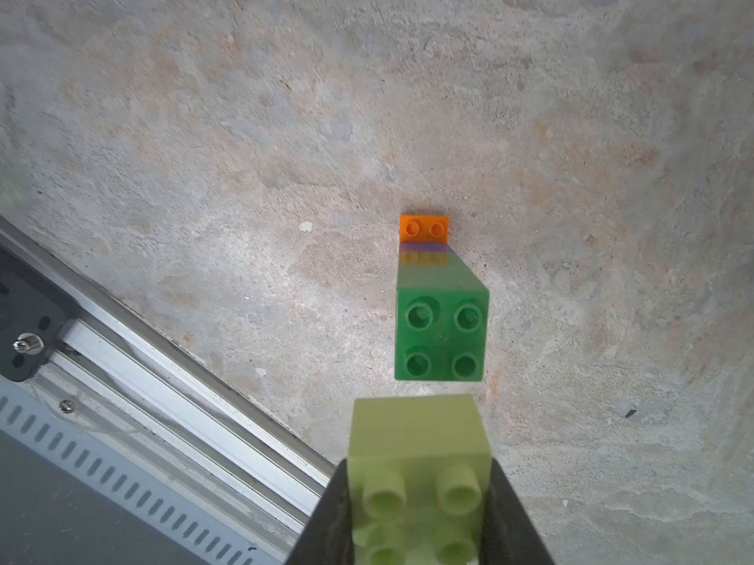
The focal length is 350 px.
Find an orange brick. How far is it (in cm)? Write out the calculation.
Position in the image: (419, 227)
Edge pixels: (399, 228), (448, 229)
Size in pixels = √((448 − 399)² + (229 − 228)²) = 49 px
Physical size ≈ 3.3 cm
Depth = focal length × physical size ÷ size in pixels = 350 × 3.3 ÷ 49 = 23.6 cm
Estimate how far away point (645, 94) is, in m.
0.231
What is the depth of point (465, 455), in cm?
7.5
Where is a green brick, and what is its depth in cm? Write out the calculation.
Position in the image: (419, 458)
Edge pixels: (348, 480), (489, 480)
Size in pixels = 489 − 348 = 141 px
Physical size ≈ 3.1 cm
Depth = focal length × physical size ÷ size in pixels = 350 × 3.1 ÷ 141 = 7.7 cm
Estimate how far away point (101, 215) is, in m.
0.236
